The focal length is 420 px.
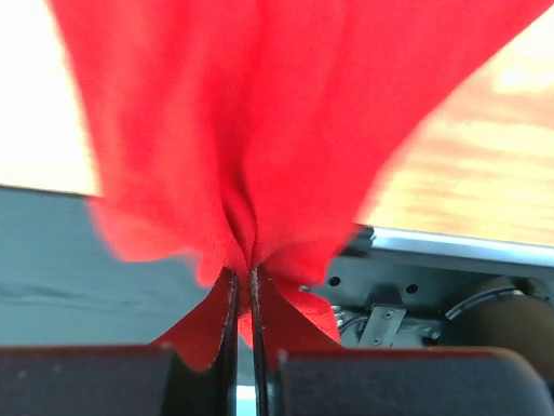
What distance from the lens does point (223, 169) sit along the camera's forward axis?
0.169 m

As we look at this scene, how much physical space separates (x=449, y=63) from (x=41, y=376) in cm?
18.3

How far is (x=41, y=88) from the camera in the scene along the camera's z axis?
0.169m

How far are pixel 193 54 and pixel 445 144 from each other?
0.116m

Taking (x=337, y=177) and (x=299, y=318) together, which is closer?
(x=299, y=318)

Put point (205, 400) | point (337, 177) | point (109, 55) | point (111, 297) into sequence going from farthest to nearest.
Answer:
1. point (111, 297)
2. point (337, 177)
3. point (109, 55)
4. point (205, 400)

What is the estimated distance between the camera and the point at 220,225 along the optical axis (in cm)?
15.8

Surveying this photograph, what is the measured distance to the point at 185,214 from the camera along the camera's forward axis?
178 mm

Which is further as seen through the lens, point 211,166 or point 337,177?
point 337,177

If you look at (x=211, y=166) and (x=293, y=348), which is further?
(x=211, y=166)

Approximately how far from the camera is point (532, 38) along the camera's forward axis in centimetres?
17.4

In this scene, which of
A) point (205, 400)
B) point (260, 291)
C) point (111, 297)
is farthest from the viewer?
point (111, 297)

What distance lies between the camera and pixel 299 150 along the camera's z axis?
0.587ft

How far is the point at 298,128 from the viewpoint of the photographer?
0.176 metres

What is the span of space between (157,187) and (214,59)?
5.8 cm

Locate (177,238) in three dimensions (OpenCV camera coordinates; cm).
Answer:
(-4.6, 1.4, 19.1)

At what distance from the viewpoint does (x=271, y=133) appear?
175 millimetres

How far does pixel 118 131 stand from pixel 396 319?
0.568 ft

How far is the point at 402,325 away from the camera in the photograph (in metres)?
0.237

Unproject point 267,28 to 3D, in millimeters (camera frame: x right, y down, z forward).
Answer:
(-4, -68, 161)

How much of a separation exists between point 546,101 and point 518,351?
10.9cm

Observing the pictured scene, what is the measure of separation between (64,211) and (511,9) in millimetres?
208

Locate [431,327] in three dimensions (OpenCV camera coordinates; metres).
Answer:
(0.085, 0.066, 0.233)
